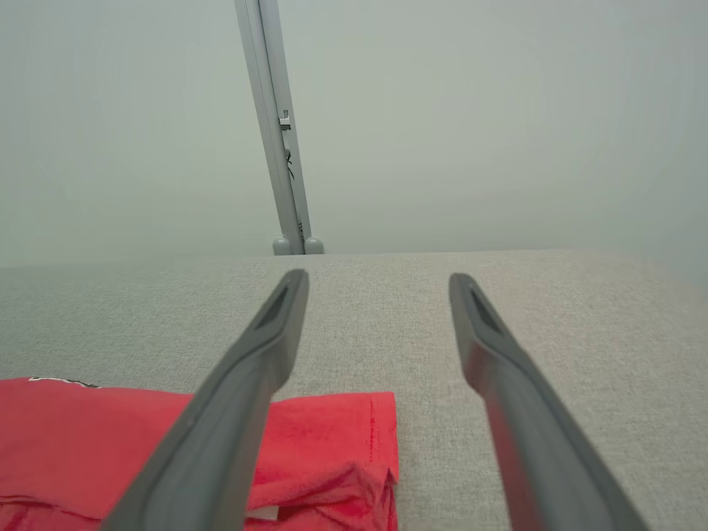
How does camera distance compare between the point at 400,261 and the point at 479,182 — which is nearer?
the point at 400,261

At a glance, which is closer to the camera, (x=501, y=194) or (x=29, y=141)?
(x=501, y=194)

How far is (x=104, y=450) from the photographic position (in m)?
0.226

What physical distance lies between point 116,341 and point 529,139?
665mm

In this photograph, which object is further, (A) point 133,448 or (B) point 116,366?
(B) point 116,366

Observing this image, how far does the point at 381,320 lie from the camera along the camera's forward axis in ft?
1.105

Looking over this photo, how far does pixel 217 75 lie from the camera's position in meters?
0.630

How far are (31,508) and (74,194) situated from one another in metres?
0.773

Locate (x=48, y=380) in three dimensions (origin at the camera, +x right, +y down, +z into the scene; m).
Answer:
(-0.227, 0.085, 0.275)

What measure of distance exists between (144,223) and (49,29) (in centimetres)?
37.6

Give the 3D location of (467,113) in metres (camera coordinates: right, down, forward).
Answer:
(0.196, -0.265, 0.607)

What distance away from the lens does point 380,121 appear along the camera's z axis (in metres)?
0.635

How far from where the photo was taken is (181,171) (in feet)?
2.415

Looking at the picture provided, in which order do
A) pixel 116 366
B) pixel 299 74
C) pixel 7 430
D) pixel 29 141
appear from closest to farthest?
pixel 7 430
pixel 116 366
pixel 299 74
pixel 29 141

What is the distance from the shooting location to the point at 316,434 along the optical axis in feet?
0.731

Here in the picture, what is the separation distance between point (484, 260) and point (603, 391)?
216 millimetres

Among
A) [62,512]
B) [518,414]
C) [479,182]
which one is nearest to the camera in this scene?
[518,414]

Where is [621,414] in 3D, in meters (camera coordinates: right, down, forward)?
(0.187, 0.105, 0.234)

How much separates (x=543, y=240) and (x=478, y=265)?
37.1 centimetres

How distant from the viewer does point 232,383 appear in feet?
0.231

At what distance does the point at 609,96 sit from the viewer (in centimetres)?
55.8

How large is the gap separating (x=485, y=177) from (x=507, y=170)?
1.63 inches

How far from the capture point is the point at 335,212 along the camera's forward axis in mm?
745
